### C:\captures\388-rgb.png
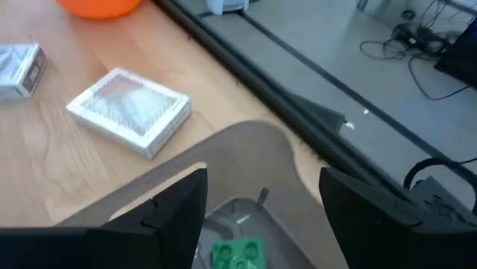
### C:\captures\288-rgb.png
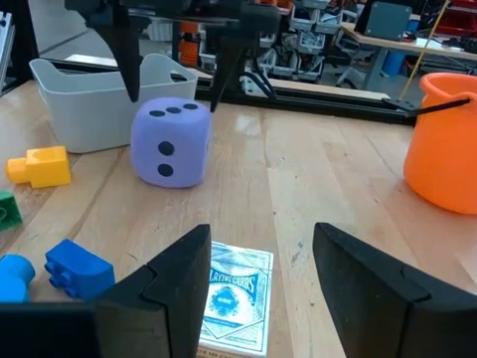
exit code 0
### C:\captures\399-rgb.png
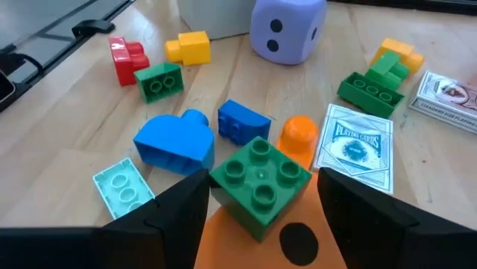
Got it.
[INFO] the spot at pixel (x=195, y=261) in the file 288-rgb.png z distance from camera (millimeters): 79
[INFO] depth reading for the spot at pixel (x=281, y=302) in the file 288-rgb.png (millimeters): 260
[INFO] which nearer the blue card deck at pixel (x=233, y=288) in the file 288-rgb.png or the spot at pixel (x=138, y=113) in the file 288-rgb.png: blue card deck at pixel (x=233, y=288) in the file 288-rgb.png
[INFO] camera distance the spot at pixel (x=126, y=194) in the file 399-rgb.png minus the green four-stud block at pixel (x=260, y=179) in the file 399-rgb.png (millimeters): 89
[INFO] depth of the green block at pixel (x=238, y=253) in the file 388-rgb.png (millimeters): 147
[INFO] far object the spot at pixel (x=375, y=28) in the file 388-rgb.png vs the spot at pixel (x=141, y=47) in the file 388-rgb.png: spot at pixel (x=375, y=28) in the file 388-rgb.png
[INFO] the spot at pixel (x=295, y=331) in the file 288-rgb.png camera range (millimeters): 240
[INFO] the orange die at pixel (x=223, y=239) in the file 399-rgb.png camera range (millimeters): 105
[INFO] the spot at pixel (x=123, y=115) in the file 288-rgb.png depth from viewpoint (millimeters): 392
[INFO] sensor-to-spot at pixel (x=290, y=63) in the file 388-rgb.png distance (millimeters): 1681
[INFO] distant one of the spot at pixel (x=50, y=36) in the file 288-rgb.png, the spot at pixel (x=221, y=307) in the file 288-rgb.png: spot at pixel (x=50, y=36) in the file 288-rgb.png
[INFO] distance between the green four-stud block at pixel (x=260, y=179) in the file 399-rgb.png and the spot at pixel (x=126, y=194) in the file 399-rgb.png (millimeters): 135
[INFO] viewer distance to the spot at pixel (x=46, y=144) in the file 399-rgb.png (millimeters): 230
